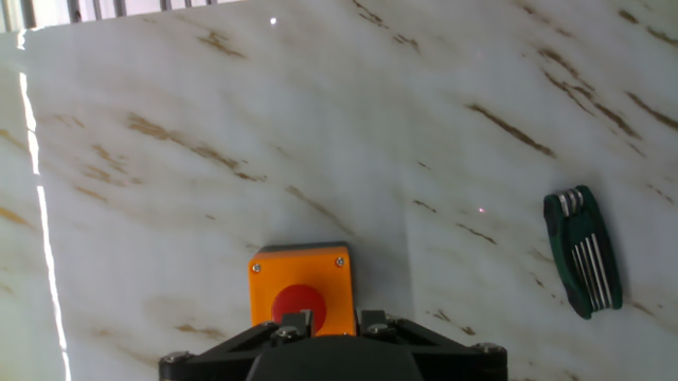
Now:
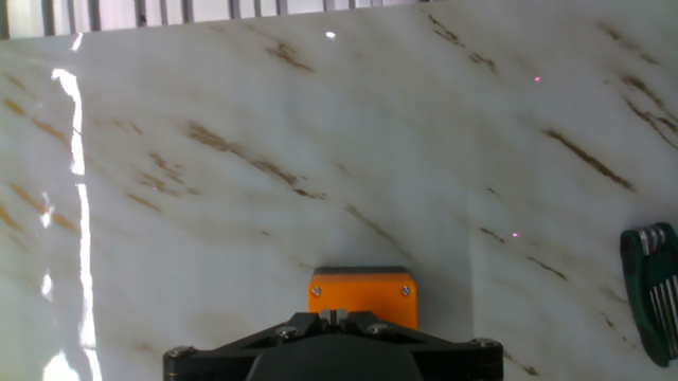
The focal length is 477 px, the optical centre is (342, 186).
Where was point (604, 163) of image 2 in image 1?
[525, 133]
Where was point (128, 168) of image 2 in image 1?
[73, 162]
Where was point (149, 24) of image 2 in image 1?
[84, 20]
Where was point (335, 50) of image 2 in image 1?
[266, 36]
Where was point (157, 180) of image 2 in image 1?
[101, 172]
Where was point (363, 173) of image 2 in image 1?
[301, 154]
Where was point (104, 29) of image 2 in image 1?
[40, 26]
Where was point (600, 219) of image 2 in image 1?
[524, 185]
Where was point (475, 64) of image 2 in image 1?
[399, 44]
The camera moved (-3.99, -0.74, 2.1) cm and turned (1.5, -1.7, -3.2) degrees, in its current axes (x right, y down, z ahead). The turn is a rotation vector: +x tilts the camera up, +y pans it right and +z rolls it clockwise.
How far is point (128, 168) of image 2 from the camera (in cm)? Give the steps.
Match in image 1: (73, 162)
Lens distortion: small
With the camera's turn undone = (73, 162) rotated by (-1.5, 1.7, 3.2) degrees = (93, 160)
Disparity in x = 93 - 128 = -35 px
Pixels from centre = 93 - 342 = -249 px
Depth = (focal length × move right - pixels from centre × move ahead) / disparity = (477 × (-3.99) - (-249) × 2.1) / (-35) = (-1903.23 - (-522.9)) / (-35) = -1380.33 / (-35) = 39.4 cm
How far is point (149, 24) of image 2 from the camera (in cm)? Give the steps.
Match in image 1: (84, 20)
Lens distortion: small
With the camera's turn undone = (84, 20) rotated by (-1.5, 1.7, 3.2) degrees = (113, 23)
Disparity in x = 113 - 149 = -36 px
Pixels from centre = 113 - 342 = -229 px
Depth = (focal length × move right - pixels from centre × move ahead) / disparity = (477 × (-3.99) - (-229) × 2.1) / (-36) = (-1903.23 - (-480.9)) / (-36) = -1422.33 / (-36) = 39.5 cm
